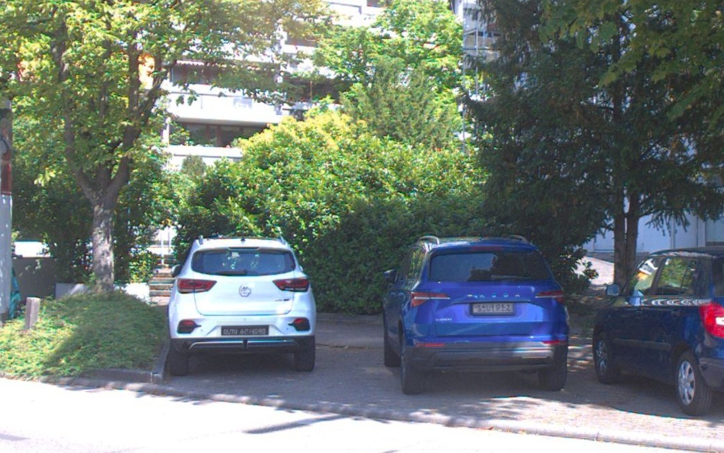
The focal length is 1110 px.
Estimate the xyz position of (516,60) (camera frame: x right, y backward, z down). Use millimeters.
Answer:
(2464, -17536, -2529)

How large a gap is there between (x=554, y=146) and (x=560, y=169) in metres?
0.70

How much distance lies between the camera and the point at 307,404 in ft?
36.6

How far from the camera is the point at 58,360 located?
14146 millimetres

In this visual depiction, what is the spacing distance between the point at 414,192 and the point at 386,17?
1193 inches

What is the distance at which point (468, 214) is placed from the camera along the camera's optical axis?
65.0 ft

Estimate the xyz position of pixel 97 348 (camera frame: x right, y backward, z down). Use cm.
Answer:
(-322, -1399, 143)

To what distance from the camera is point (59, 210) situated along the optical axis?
2552cm

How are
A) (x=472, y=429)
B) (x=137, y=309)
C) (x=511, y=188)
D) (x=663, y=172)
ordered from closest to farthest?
(x=472, y=429), (x=663, y=172), (x=137, y=309), (x=511, y=188)

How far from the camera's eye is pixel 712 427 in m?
9.18

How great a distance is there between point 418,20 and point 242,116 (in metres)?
9.44

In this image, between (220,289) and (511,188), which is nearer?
(220,289)

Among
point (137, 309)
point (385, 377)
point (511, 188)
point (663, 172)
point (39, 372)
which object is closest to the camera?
point (385, 377)

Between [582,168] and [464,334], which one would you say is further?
[582,168]

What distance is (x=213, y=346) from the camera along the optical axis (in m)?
13.4

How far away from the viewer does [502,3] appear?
17797 mm

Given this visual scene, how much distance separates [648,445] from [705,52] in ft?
21.5

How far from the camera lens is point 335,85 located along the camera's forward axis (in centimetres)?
5492

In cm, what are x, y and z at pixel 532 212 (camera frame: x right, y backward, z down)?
(297, -1915, -23)

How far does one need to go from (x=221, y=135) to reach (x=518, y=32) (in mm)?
43149

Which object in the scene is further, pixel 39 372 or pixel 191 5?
pixel 191 5

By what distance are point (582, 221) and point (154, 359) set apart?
6.94 meters

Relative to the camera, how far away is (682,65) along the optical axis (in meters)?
13.6
